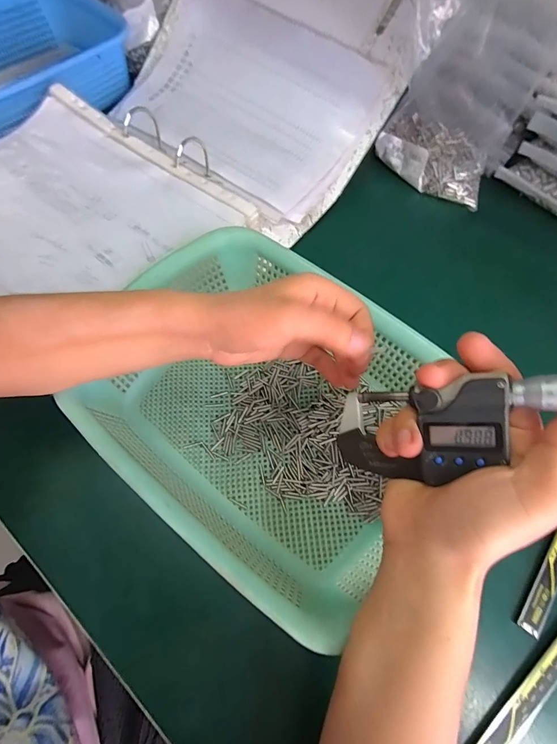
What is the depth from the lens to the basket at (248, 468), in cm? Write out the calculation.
Edges: (54, 399), (361, 604)
Real size parallel to the image plane ≈ 30.8 cm
Size in pixels = √((361 − 54)² + (604 − 399)²) = 369 px
Focal length ≈ 350 px
Depth = focal length × real size ÷ size in pixels = 350 × 30.8 ÷ 369 = 29.2 cm
